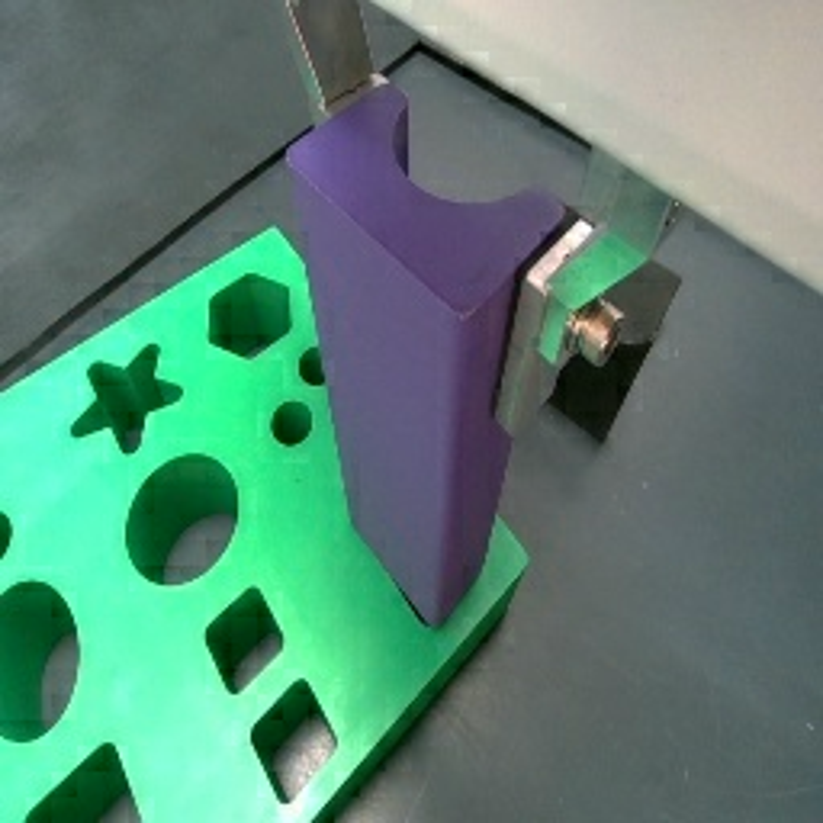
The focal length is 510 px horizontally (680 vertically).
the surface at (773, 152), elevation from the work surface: 240 millimetres
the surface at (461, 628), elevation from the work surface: 49 millimetres
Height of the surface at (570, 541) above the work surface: 0 millimetres
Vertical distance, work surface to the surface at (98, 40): 88 millimetres
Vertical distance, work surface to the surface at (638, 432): 0 millimetres
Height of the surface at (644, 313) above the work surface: 17 millimetres
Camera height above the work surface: 271 millimetres
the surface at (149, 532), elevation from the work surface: 26 millimetres
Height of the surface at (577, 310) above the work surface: 198 millimetres
